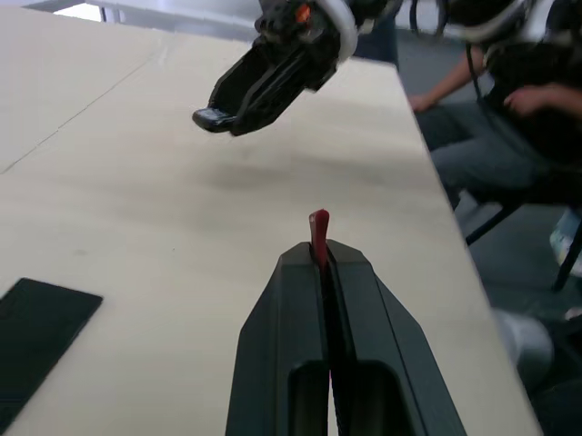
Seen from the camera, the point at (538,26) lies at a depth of 30.2 cm.
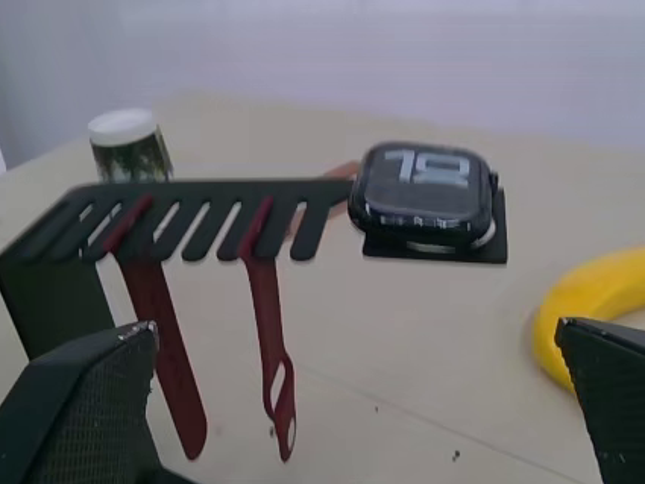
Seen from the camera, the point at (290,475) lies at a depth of 29.7 cm.
